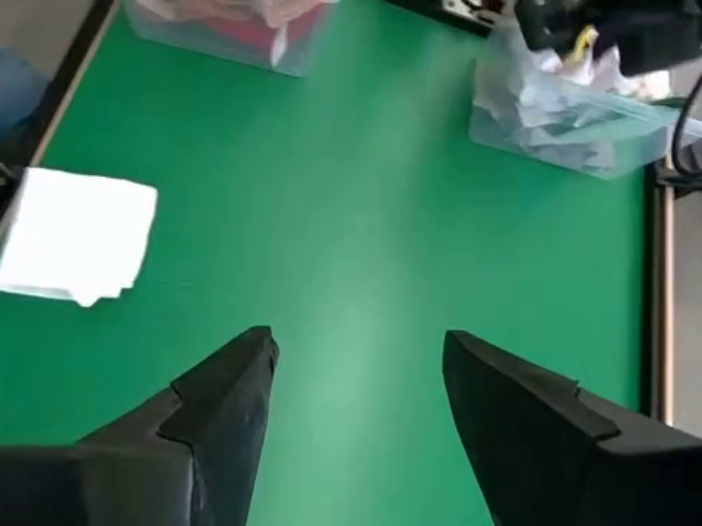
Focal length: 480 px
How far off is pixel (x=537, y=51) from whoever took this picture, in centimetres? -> It's about 44.6 centimetres away.
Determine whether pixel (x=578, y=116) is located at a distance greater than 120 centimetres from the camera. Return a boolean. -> false
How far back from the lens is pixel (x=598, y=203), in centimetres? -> I'd say 64.6 centimetres.
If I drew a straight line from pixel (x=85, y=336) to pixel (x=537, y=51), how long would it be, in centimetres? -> My estimate is 50.3 centimetres.
